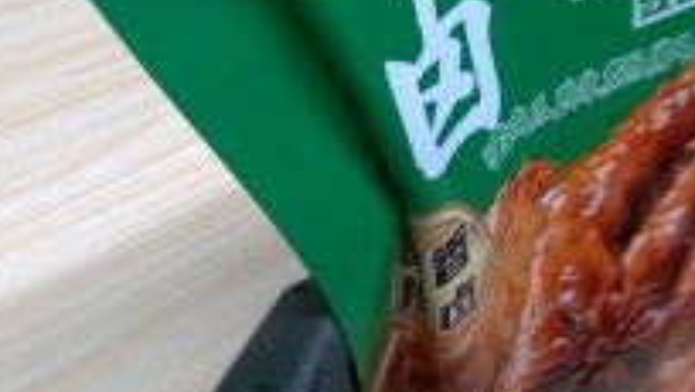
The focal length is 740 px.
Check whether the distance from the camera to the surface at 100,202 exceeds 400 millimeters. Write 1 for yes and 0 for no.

0

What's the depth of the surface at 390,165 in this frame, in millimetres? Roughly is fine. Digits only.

104

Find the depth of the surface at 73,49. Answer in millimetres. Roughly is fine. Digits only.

346

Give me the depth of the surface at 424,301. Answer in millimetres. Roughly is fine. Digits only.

109

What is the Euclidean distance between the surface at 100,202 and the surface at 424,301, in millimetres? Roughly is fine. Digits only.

188

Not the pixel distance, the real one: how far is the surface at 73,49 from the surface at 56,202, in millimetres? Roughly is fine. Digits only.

98

